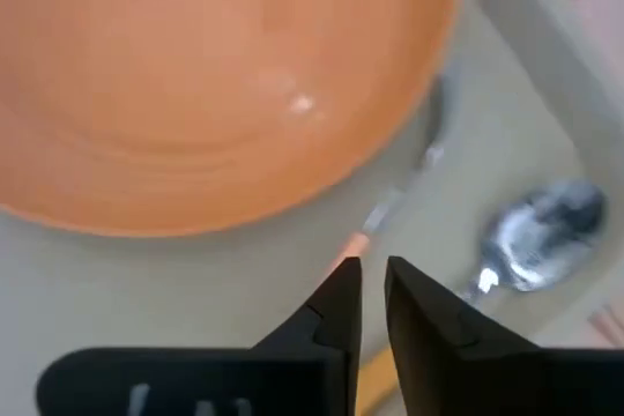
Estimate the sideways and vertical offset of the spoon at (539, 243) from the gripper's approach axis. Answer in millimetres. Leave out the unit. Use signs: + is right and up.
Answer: (87, -21)
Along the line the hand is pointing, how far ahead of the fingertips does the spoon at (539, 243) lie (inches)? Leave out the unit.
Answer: 2.6
